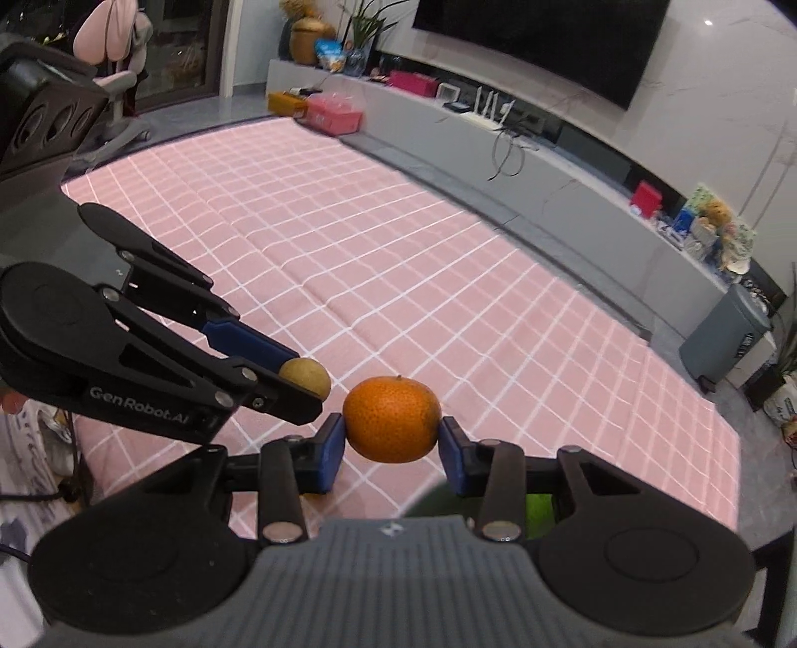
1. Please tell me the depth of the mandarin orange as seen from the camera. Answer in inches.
5.4
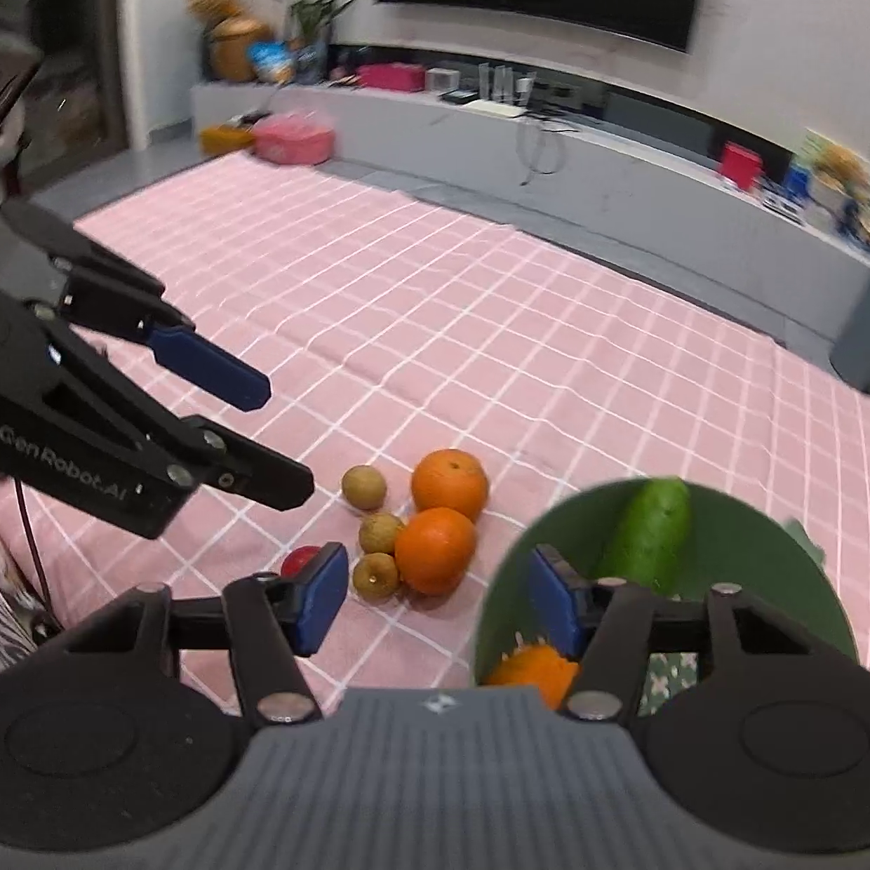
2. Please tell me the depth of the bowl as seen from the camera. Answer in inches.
8.4
